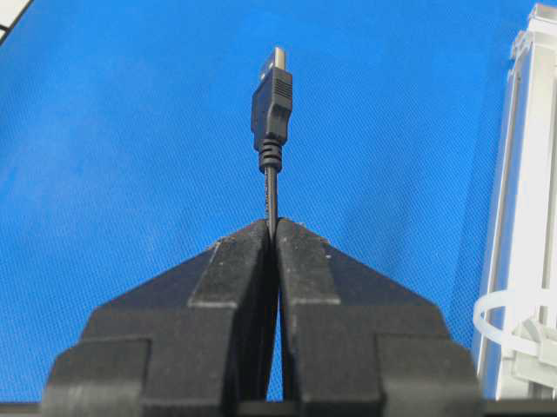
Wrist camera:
Query: the depth at the spot at (114,233)?
Result: Roughly 226 millimeters.
Query: Need to know the nearer one: the spot at (489,313) or the spot at (190,118).
Result: The spot at (489,313).
Query: From where the camera stands, is the spot at (479,202) or the spot at (134,309) closer?
Result: The spot at (134,309).
Query: Give the depth of the spot at (194,39) relative to the camera.
Result: Roughly 277 millimeters.
Query: Please estimate how far the spot at (190,118) lies from the spot at (114,233).
Result: Roughly 64 millimeters.
